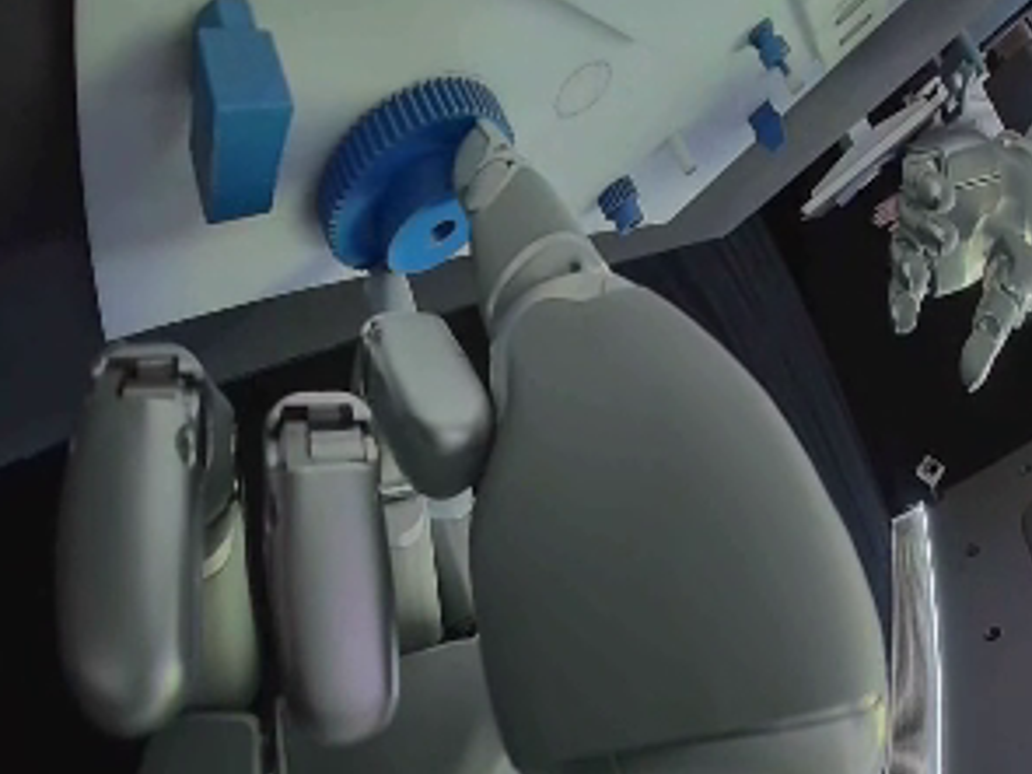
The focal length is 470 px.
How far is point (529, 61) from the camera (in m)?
0.123
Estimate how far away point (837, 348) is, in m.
2.362
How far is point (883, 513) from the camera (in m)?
2.108
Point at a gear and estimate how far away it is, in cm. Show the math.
Position in the image: (414, 173)
Edge pixels: (369, 271), (445, 79)
Span in the image = sqrt((445 - 369)^2 + (271 - 79)^2) = 206 px
True span ≈ 5.2 cm
Distance from the camera = focal length * true span / span in the image = 470 * 5.2 / 206 = 11.9 cm
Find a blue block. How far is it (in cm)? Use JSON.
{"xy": [239, 103], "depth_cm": 5.6}
